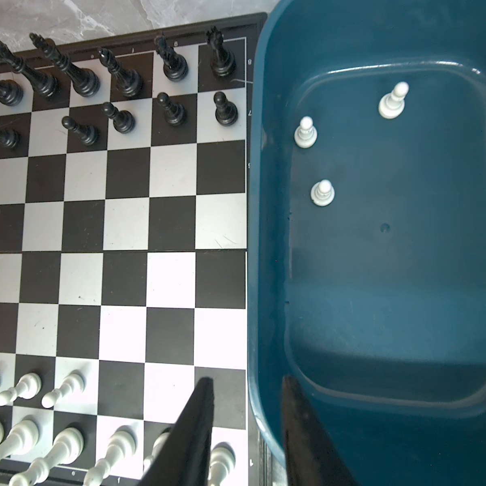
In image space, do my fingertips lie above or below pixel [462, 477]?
above
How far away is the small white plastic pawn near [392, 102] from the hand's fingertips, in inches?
7.4 inches
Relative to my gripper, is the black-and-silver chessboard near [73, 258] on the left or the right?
left
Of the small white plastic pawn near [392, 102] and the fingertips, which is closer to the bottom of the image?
the fingertips
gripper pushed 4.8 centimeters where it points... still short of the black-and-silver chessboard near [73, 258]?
yes
